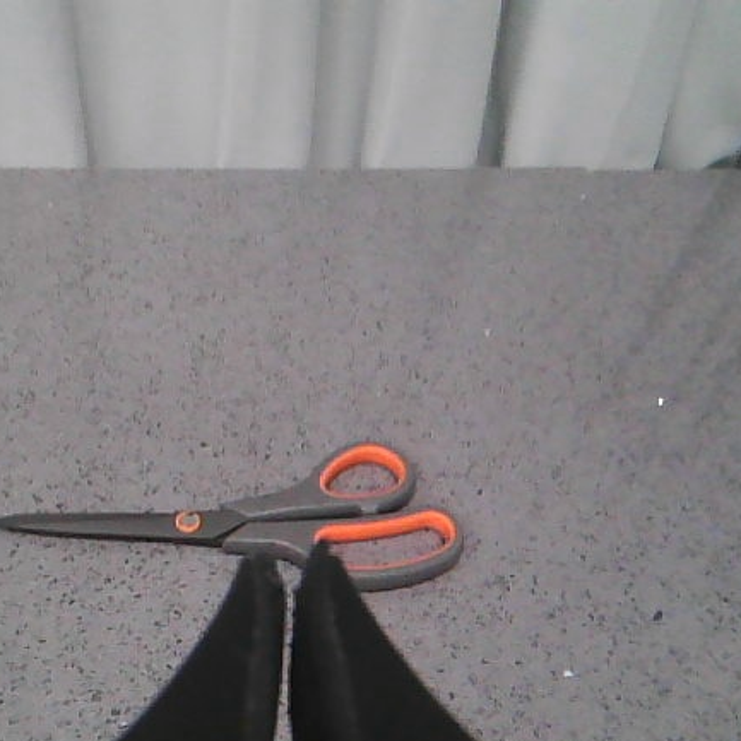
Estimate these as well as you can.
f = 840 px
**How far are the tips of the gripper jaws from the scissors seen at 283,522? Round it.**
25 cm

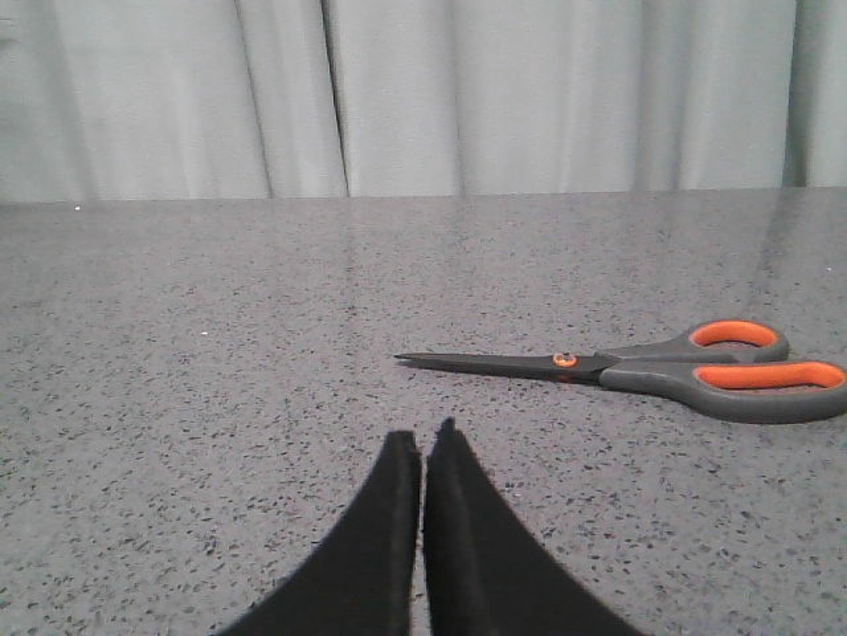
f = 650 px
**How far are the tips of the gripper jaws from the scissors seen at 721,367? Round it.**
22 cm

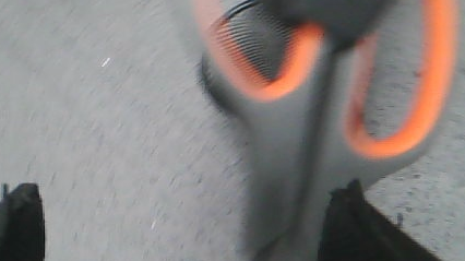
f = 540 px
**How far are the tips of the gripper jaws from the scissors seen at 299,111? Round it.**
5 cm

